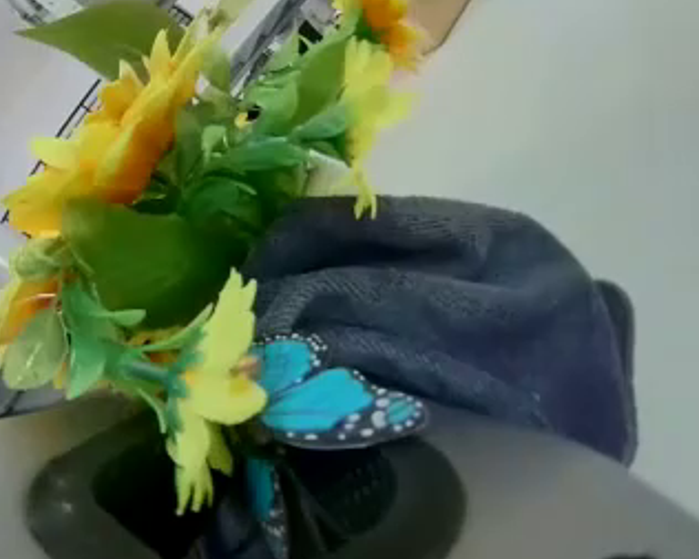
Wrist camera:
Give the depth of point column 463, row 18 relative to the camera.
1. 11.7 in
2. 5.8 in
1

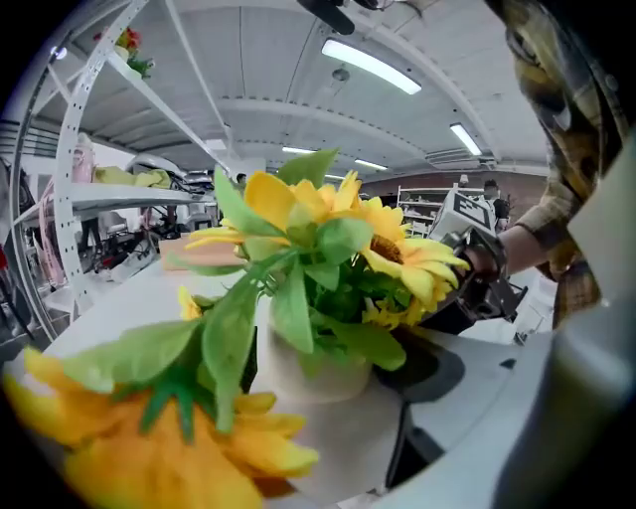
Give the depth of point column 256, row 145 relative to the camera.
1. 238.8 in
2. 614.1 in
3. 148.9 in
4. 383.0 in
3

